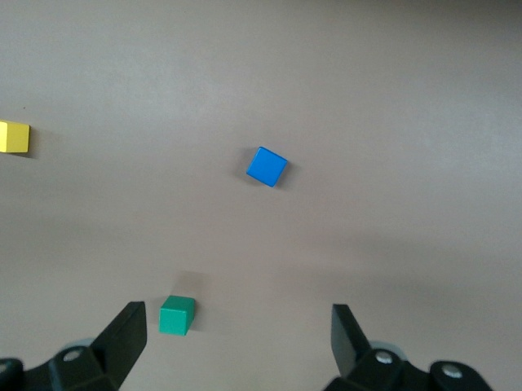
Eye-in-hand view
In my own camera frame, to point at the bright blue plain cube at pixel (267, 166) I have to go up.
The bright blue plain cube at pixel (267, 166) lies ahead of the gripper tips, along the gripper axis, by 35 cm.
